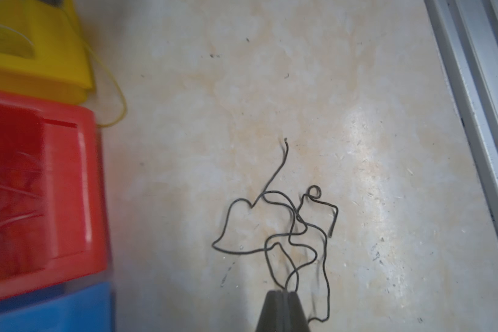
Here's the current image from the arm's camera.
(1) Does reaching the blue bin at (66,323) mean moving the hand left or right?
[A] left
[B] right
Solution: A
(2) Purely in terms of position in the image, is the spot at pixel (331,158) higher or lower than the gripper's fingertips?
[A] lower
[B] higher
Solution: B
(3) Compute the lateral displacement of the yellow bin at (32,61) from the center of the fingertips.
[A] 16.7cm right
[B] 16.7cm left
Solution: B
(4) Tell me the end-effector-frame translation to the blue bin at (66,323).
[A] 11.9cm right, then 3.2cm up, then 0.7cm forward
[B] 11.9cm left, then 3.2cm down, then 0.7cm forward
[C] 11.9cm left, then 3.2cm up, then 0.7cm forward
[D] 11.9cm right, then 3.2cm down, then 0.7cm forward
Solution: B
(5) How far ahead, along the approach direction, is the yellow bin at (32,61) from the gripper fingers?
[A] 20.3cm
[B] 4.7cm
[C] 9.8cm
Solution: C
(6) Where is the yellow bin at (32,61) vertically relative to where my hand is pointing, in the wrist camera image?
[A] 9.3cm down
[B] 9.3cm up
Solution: B
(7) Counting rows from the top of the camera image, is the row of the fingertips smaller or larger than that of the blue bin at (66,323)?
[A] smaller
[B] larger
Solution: A
